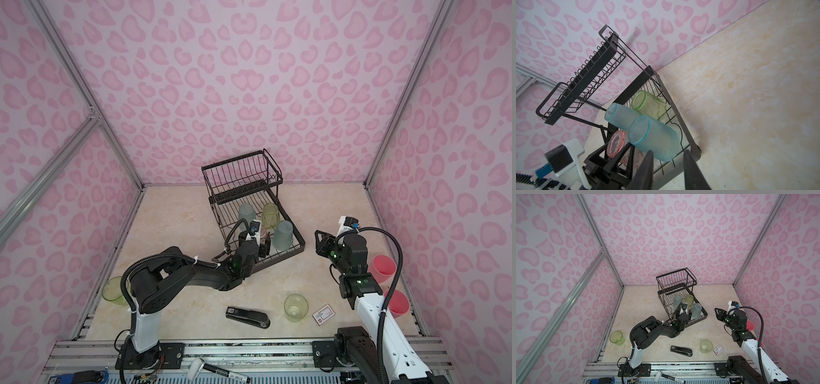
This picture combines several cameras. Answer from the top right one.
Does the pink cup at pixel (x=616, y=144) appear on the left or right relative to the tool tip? Left
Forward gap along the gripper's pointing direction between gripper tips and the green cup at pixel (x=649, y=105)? Approximately 20.0 cm
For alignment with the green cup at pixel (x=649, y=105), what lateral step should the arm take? Left 5.3 cm
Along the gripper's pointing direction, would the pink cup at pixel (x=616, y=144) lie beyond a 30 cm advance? No
